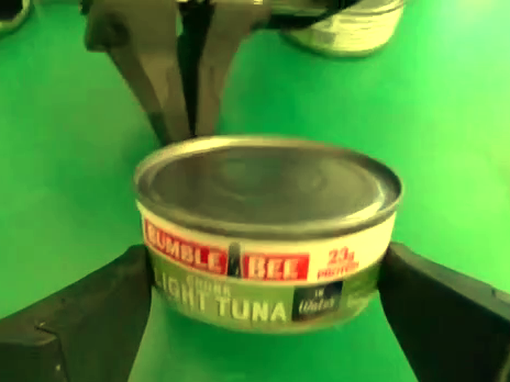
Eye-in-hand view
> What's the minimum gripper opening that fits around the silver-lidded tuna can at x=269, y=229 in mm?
About 68 mm
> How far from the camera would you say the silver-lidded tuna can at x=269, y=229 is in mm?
About 82 mm
